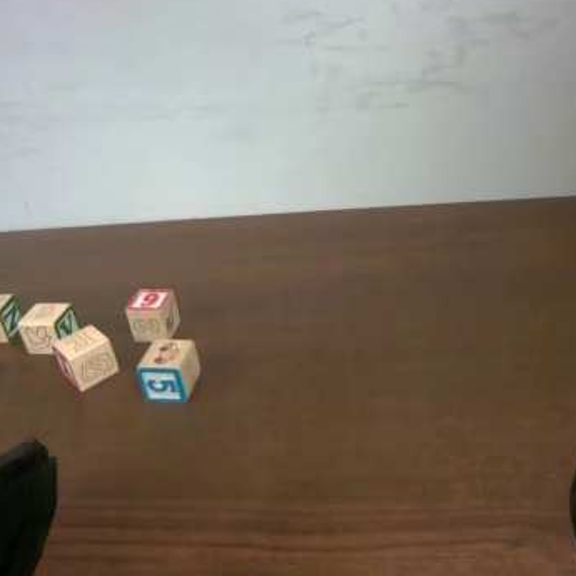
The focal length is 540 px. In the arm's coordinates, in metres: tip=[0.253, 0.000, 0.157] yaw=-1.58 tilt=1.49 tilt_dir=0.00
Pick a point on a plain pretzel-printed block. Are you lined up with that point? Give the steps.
Plain pretzel-printed block: pixel (84, 351)
Spot straight below the gripper: below the picture
Gap right in the picture: about -0.170 m
Gap up in the picture: about 0.232 m
Picture right, in the arm's axes = (cos(yaw), sin(yaw)) = (cos(-1.58), sin(-1.58)) = (-0.009, -1.000)
Picture up, in the arm's axes = (-sin(yaw), cos(yaw)) = (1.000, -0.009)
Move = gap right * picture right + gap up * picture up = -0.170 * (-0.009, -1.000) + 0.232 * (1.000, -0.009) = (0.234, 0.168) m
Target = tip + move = (0.253, 0.000) + (0.234, 0.168) = (0.487, 0.168) m
Distance to move = sqrt(0.234^2 + 0.168^2) = 0.288 m
Lined up (within 0.02 m)? 0.288 >= 0.02, so no
